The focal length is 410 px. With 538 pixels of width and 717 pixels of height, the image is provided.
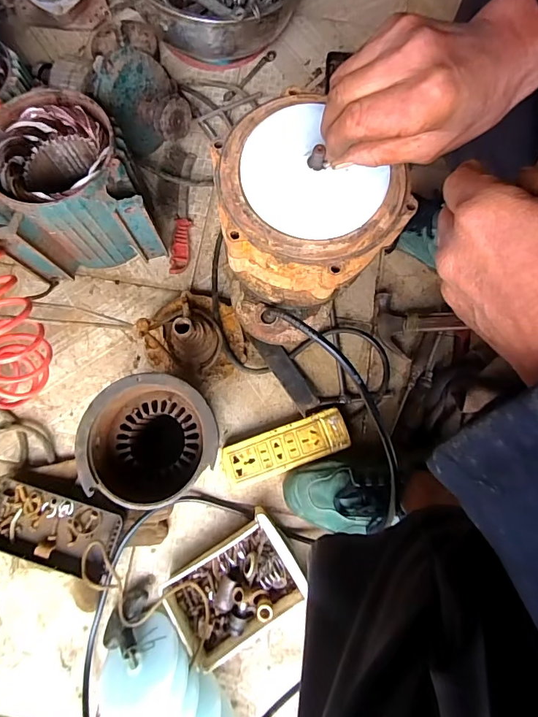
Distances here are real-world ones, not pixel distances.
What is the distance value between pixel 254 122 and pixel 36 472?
55.3cm

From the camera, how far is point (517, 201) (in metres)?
0.18

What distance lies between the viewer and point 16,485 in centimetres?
58.9

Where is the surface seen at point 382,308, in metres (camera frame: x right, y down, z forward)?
(0.177, -0.090, 0.649)

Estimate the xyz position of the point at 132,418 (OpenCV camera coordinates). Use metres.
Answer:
(-0.168, 0.063, 0.504)

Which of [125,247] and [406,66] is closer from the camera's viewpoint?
[406,66]

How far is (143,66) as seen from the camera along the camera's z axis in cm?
57.2

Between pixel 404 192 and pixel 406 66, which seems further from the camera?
pixel 404 192

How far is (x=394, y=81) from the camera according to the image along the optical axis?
225 mm

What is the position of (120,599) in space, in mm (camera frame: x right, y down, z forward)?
(-203, 311, 586)

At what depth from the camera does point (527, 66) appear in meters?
0.24

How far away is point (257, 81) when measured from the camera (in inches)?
28.31

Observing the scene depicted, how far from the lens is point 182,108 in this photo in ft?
1.94

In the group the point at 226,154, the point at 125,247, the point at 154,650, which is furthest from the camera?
the point at 125,247

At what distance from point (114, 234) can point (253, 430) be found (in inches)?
14.02

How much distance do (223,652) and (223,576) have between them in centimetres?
8.5

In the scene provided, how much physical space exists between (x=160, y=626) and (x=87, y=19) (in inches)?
39.92

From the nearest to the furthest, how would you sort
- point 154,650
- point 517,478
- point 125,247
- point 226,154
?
1. point 517,478
2. point 226,154
3. point 154,650
4. point 125,247

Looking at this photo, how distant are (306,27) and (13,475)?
945 millimetres

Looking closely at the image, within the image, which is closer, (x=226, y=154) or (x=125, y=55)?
(x=226, y=154)

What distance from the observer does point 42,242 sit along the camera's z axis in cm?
53.1

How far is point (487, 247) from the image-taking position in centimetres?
18.7

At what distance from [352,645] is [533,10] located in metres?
0.40
